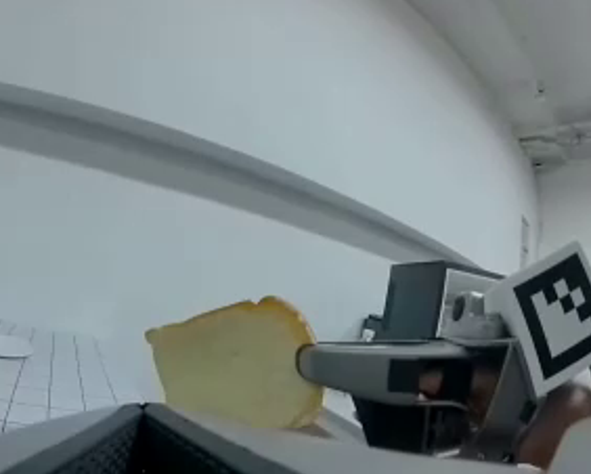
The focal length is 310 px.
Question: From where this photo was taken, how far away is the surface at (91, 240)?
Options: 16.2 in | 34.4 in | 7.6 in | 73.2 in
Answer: 34.4 in

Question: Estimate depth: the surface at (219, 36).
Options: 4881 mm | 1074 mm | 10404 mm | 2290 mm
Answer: 1074 mm

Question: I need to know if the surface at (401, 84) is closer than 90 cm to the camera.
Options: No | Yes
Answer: No

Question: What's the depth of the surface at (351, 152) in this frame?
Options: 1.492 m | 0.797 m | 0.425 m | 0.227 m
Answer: 1.492 m

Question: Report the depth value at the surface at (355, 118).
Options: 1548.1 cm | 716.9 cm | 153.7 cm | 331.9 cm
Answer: 153.7 cm

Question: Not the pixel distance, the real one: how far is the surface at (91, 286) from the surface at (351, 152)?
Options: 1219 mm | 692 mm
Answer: 1219 mm

